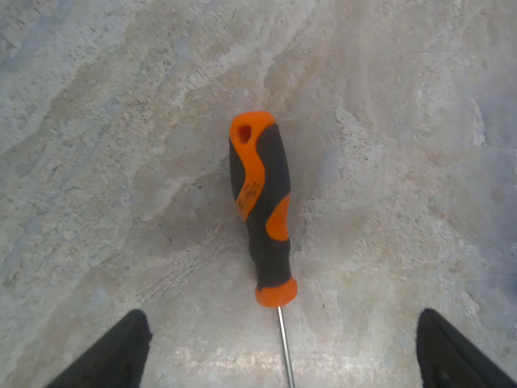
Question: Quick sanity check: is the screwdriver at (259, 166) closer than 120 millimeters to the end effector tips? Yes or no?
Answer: Yes

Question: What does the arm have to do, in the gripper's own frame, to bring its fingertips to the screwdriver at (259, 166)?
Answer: Left by 9 millimeters, then up by 31 millimeters, then forward by 43 millimeters

